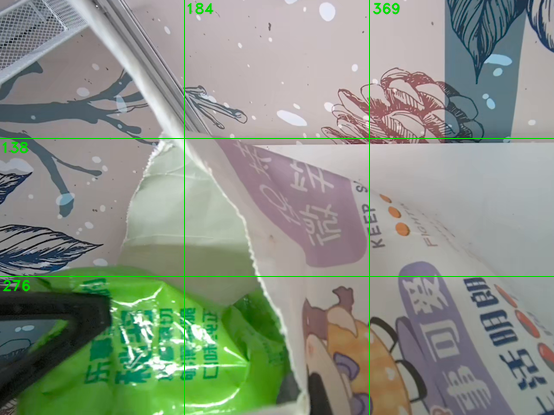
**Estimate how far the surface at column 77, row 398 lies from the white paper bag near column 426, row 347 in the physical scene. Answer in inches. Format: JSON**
{"result_in": 6.2}

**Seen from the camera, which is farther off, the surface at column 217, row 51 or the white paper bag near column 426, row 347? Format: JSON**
{"result": "surface at column 217, row 51"}

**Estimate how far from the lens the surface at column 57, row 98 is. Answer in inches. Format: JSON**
{"result_in": 21.6}

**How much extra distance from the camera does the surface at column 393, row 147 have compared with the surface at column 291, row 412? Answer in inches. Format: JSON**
{"result_in": 16.2}

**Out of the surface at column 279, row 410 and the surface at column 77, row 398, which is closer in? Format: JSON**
{"result": "surface at column 279, row 410"}

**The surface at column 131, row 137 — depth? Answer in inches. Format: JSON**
{"result_in": 25.6}

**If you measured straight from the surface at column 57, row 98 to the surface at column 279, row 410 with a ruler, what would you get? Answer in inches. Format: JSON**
{"result_in": 25.5}

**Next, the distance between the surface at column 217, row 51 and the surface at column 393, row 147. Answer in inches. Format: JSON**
{"result_in": 14.2}

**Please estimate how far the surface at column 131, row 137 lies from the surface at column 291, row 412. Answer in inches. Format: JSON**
{"result_in": 26.8}

